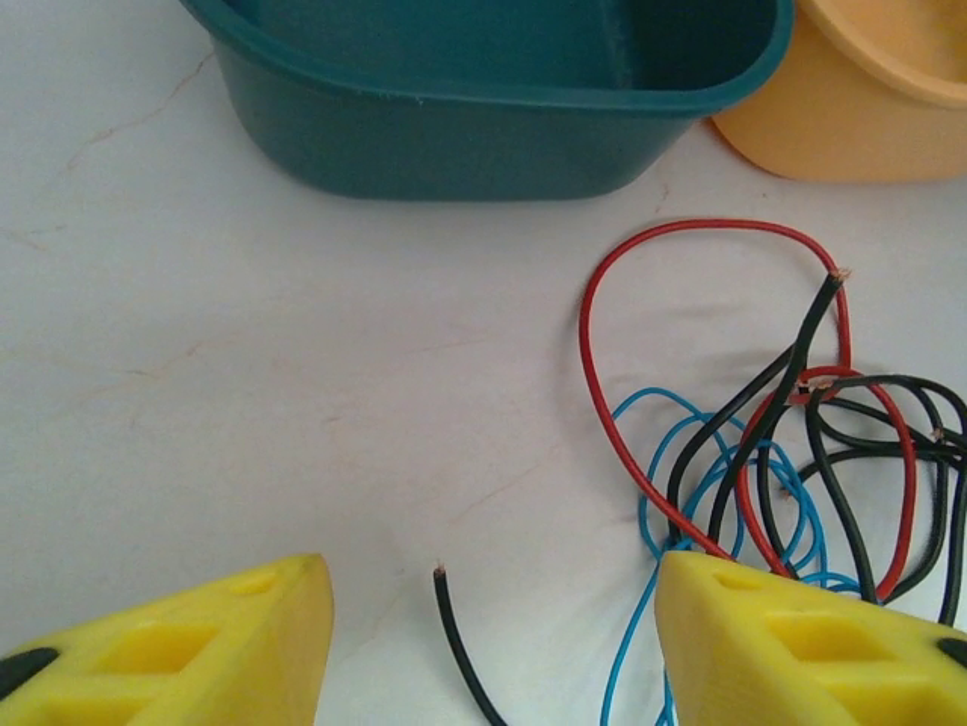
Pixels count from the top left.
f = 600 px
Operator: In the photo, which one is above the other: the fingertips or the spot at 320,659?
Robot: The fingertips appear above the spot at 320,659 in the photo.
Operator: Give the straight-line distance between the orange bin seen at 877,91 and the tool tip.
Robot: The orange bin seen at 877,91 is located 0.181 m from the end effector's fingertips.
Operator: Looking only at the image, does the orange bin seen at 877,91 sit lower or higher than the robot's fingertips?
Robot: In the image, the orange bin seen at 877,91 appears higher than the robot's fingertips.
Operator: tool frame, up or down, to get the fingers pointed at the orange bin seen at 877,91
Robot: For pointing at the orange bin seen at 877,91, the required vertical shift in the gripper's frame is up.
